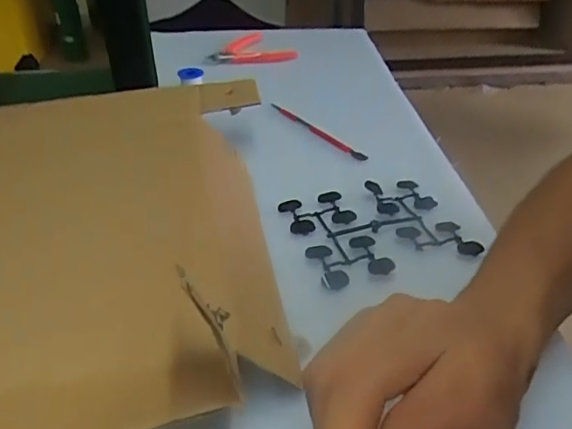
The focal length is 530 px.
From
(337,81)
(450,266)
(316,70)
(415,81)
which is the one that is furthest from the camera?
(415,81)

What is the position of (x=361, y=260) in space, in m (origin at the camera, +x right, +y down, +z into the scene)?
(0.053, 0.032, 0.373)

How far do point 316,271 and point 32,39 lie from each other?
79.87 inches

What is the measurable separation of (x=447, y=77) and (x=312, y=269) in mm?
2102

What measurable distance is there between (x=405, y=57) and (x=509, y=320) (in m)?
2.04

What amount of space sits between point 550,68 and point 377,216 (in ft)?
7.46

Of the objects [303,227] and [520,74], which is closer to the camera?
[303,227]

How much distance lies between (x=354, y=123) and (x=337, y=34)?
0.982 ft

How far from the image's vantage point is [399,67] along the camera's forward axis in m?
2.15

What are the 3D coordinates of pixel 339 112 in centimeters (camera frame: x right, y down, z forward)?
(9.7, -18.4, 95.8)

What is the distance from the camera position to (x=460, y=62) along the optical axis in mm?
2290

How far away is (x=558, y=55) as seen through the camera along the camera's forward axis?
7.518 feet

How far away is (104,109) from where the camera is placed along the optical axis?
45.5 centimetres

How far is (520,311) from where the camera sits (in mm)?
266

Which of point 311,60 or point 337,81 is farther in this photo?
point 337,81

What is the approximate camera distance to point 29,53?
202.1 centimetres

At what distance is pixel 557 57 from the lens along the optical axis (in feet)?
7.52

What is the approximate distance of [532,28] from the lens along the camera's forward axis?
91.27 inches

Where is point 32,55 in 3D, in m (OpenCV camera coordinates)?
(-1.001, -0.629, 2.046)

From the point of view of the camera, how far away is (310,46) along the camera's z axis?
0.72 meters

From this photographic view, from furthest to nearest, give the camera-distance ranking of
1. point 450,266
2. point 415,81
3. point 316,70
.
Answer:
point 415,81
point 316,70
point 450,266

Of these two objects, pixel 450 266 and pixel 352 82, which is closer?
pixel 450 266

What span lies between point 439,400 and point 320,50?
648mm
